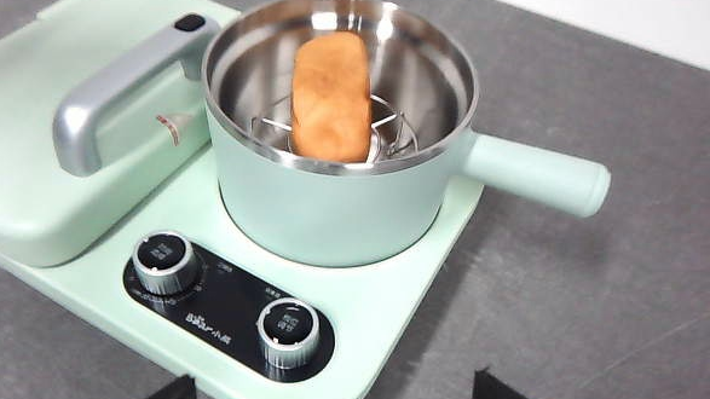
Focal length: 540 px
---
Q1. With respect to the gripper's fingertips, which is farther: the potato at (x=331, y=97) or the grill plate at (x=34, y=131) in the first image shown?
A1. The grill plate

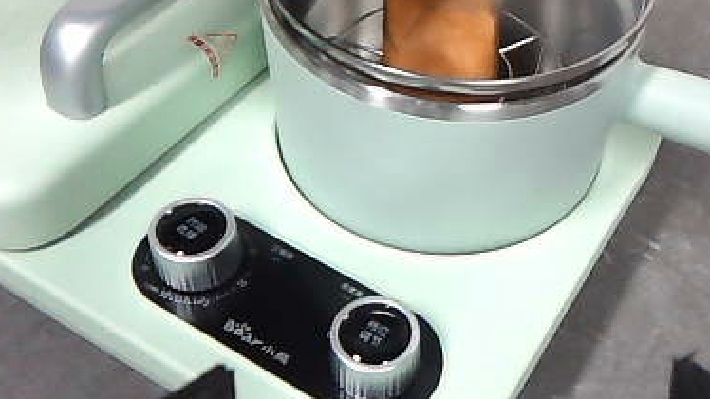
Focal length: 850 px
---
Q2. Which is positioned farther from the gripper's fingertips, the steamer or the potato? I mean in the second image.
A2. The potato

